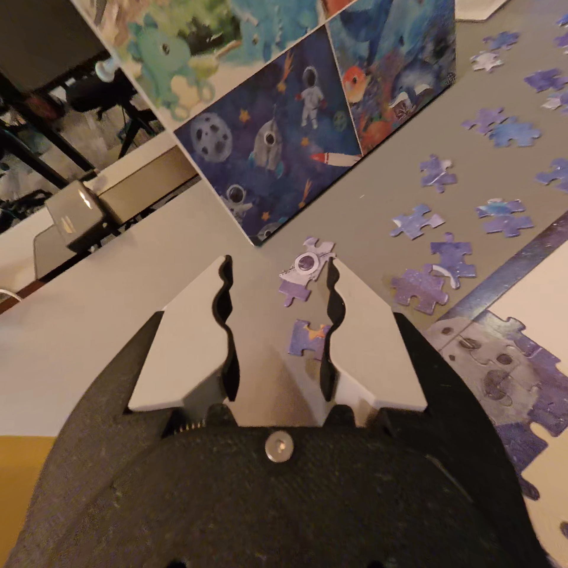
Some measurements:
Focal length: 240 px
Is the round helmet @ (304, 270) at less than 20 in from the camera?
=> yes
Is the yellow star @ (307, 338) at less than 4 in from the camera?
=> no
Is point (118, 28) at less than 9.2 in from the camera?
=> yes
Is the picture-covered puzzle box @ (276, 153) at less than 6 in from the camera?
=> no
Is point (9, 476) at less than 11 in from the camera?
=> yes
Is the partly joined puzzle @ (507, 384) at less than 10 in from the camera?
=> yes
